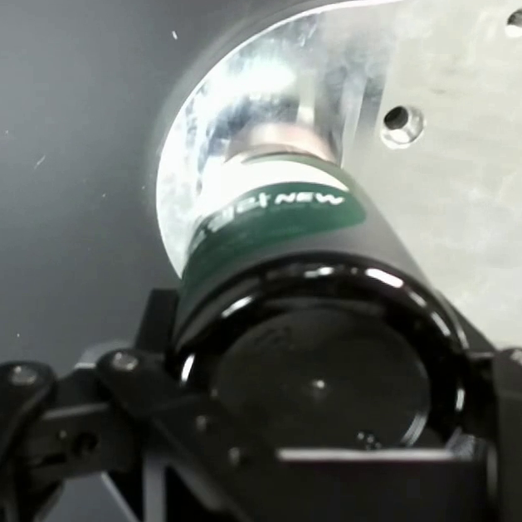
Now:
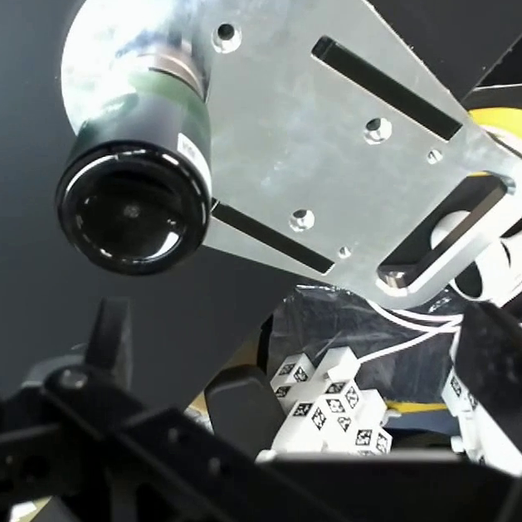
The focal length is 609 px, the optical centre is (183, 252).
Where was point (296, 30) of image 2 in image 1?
[510, 111]
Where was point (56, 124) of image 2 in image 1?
[145, 254]
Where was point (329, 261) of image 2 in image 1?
out of view
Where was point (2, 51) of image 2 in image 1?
[70, 158]
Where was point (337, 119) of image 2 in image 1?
out of view
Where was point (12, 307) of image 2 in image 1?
hidden
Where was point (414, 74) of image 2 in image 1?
out of view
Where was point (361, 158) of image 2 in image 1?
out of view
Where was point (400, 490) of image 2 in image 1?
on the gripper
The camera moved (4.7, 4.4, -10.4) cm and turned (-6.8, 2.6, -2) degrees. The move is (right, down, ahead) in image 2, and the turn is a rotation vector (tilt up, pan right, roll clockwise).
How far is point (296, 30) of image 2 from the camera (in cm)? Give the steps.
Same point in image 1: (510, 111)
Lens distortion: small
Corrected for the turn = (510, 111) rotated by (6.8, -2.6, 2) degrees = (492, 48)
Disparity in x = 492 - 296 = 196 px
Pixels from centre = 492 - 183 = 309 px
Depth = (focal length * move right - pixels from centre * move ahead) / disparity = (609 * 4.7 - 309 * (-10.4)) / 196 = (2862.3 - (-3213.6)) / 196 = 6075.9 / 196 = 31.0 cm
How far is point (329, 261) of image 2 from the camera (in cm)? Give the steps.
Same point in image 1: out of view, so can't triangulate
Estimated depth: about 40.7 cm
